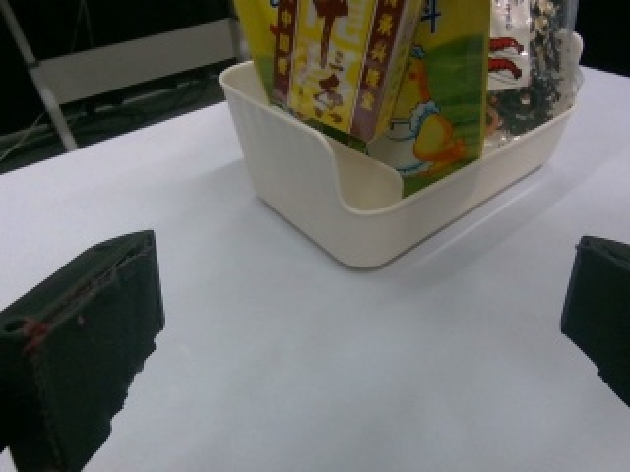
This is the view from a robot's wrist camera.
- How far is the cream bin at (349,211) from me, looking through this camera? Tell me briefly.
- Looks like 9 in.
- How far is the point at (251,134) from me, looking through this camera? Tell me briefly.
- Looks like 10 in.
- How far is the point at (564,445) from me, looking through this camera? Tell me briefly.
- Looks like 7 in.
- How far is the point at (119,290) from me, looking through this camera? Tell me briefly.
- Looks like 3 in.
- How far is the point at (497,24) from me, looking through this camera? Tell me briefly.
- Looks like 11 in.
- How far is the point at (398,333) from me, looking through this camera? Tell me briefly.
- Looks like 9 in.
